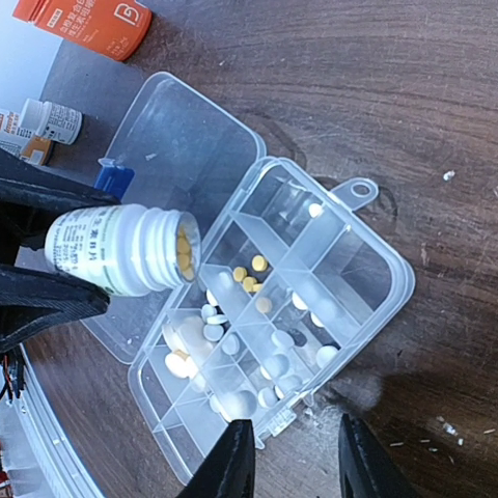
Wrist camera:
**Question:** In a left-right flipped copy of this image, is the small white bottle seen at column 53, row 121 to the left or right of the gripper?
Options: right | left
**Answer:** right

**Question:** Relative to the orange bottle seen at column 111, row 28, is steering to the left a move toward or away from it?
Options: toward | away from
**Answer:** toward

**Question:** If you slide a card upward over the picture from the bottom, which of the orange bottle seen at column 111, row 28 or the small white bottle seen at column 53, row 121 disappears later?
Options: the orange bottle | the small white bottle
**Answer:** the orange bottle

